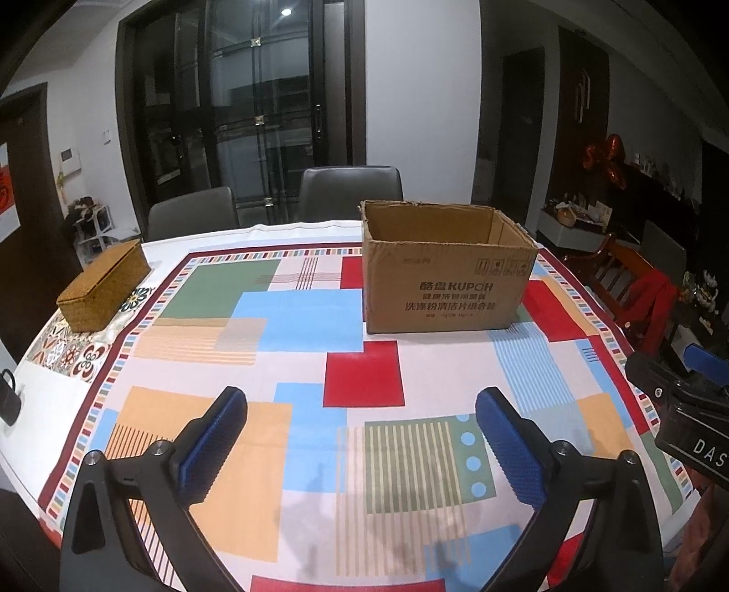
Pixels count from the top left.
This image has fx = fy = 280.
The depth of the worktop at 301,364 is 0.361 m.
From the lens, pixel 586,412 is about 0.272 m away.
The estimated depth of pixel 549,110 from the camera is 1.632 m.
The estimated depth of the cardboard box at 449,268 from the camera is 0.330 m.
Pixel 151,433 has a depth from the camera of 0.260 m.
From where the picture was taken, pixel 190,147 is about 1.286 m away.
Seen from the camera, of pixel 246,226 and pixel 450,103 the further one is pixel 246,226.
